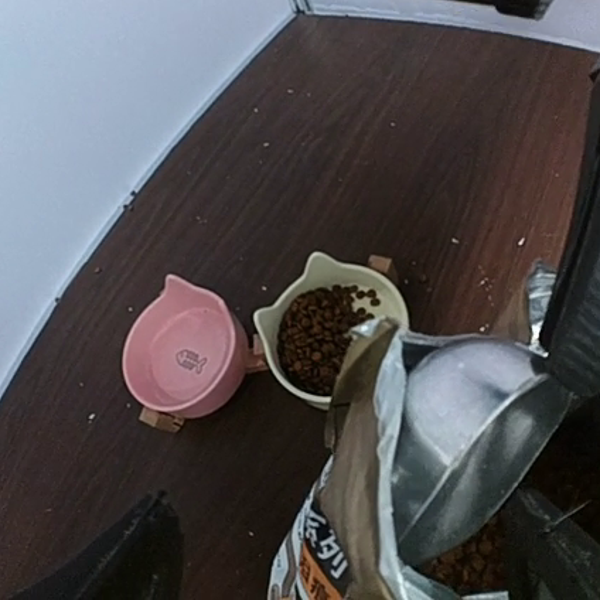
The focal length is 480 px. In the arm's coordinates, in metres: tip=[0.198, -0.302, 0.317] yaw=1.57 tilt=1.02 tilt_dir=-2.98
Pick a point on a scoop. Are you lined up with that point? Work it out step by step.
Scoop: at (484, 405)
Going straight down, the gripper lands at: (438, 537)
Offset right in the image ≈ 0.032 m
Offset up in the image ≈ 0.028 m
Image right, in the arm's axes = (cos(yaw), sin(yaw)) = (cos(1.57), sin(1.57)) = (0.001, 1.000)
Image up, in the arm's axes = (-sin(yaw), cos(yaw)) = (-1.000, 0.001)
Move = offset right · image right + offset up · image up = 0.032 · (0.001, 1.000) + 0.028 · (-1.000, 0.001) = (-0.028, 0.032) m
Target = tip + move = (0.198, -0.302) + (-0.028, 0.032) = (0.170, -0.270) m
Distance to move = √((-0.028)² + 0.032²) = 0.043 m
Lined up (within 0.02 m)? 0.043 ≥ 0.02, so no
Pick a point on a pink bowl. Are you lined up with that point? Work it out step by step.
Pink bowl: at (186, 345)
Going straight down, the gripper lands at: (438, 537)
Offset right in the image ≈ -0.238 m
Offset up in the image ≈ 0.183 m
Image right, in the arm's axes = (cos(yaw), sin(yaw)) = (cos(1.57), sin(1.57)) = (0.001, 1.000)
Image up, in the arm's axes = (-sin(yaw), cos(yaw)) = (-1.000, 0.001)
Move = offset right · image right + offset up · image up = -0.238 · (0.001, 1.000) + 0.183 · (-1.000, 0.001) = (-0.183, -0.238) m
Target = tip + move = (0.198, -0.302) + (-0.183, -0.238) = (0.015, -0.540) m
Distance to move = √((-0.183)² + (-0.238)²) = 0.300 m
Lined up (within 0.02 m)? 0.300 ≥ 0.02, so no
